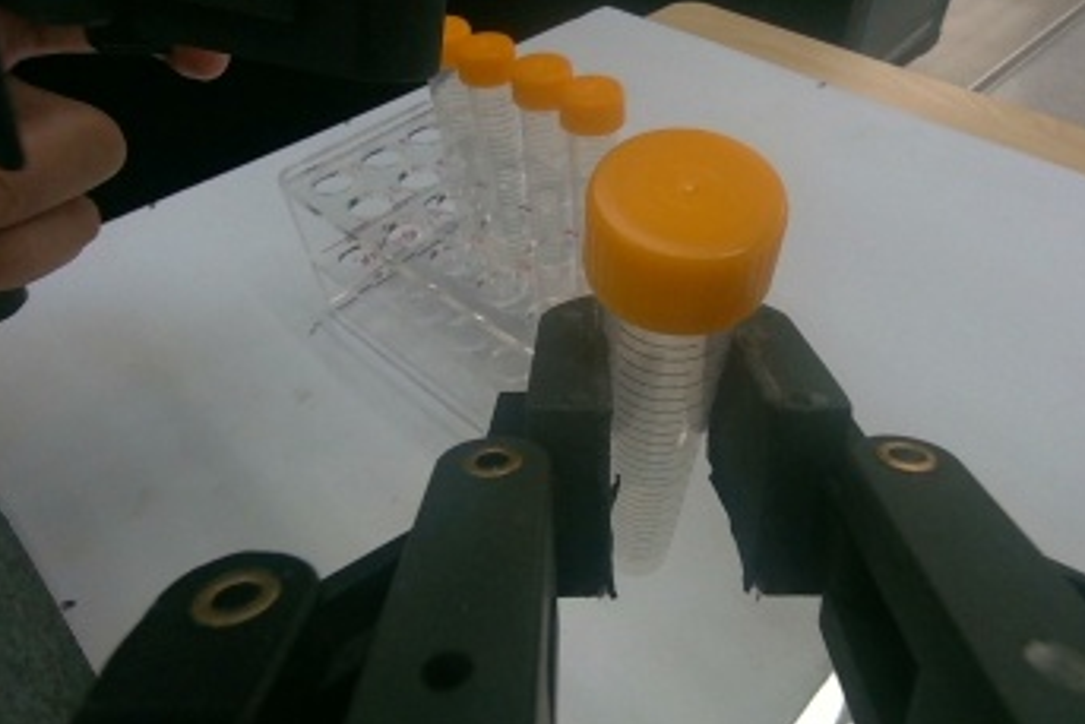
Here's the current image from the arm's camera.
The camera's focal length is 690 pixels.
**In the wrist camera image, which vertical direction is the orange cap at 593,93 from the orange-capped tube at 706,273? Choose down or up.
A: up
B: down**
A: up

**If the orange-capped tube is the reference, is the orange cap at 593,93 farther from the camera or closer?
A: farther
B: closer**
A: farther

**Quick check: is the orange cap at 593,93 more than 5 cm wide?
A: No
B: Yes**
A: No

